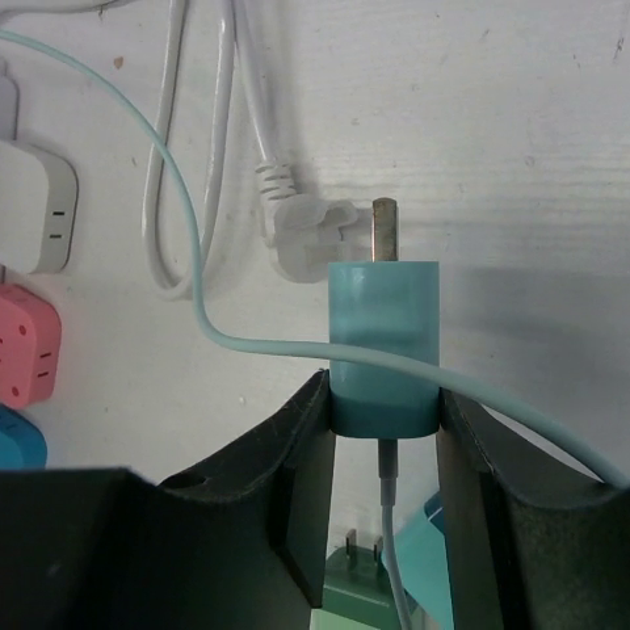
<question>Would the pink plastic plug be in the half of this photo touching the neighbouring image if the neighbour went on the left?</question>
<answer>yes</answer>
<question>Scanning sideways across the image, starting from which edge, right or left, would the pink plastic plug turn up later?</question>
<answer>right</answer>
